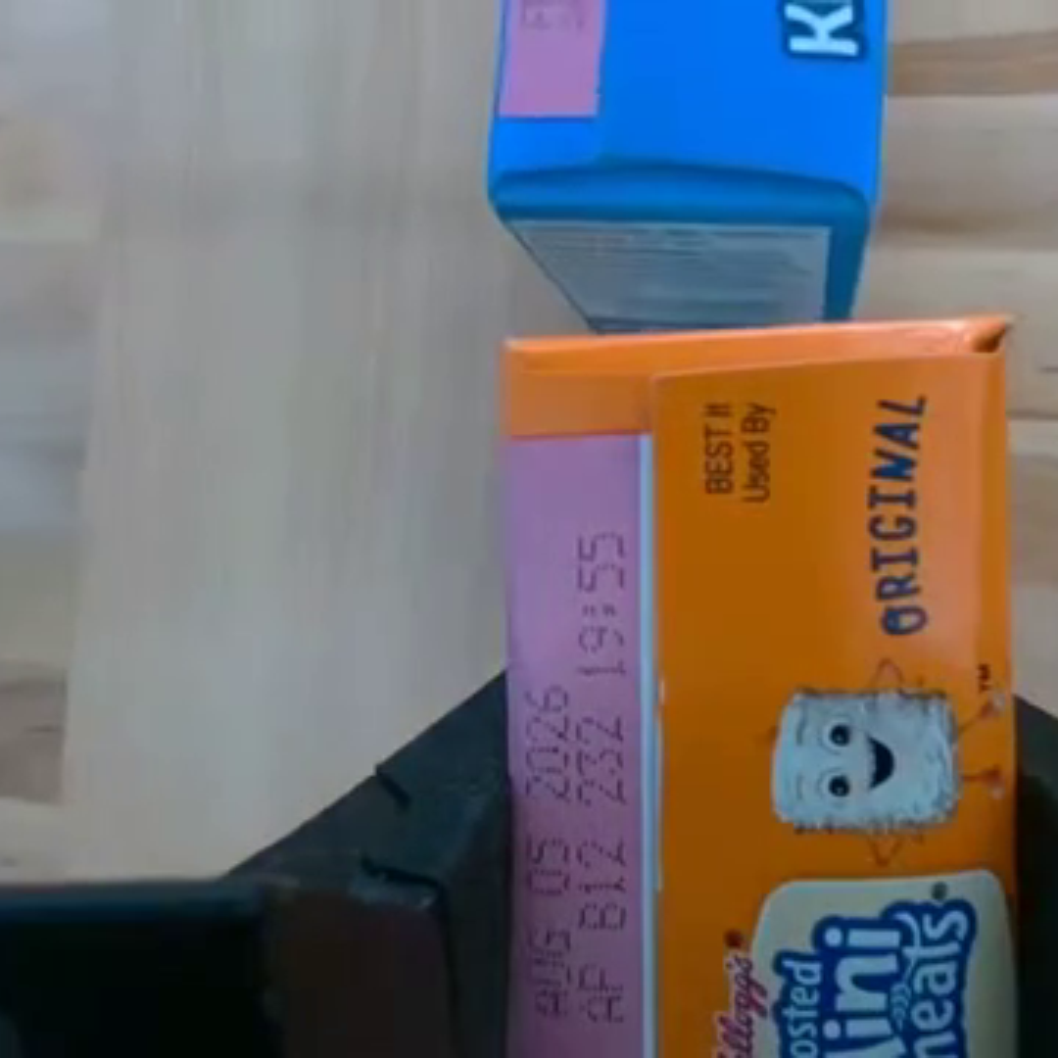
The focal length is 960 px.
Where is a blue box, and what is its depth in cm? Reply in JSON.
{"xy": [689, 133], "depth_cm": 10.1}
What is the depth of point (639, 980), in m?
0.073
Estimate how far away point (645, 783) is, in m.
0.073
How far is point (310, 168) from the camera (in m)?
0.244
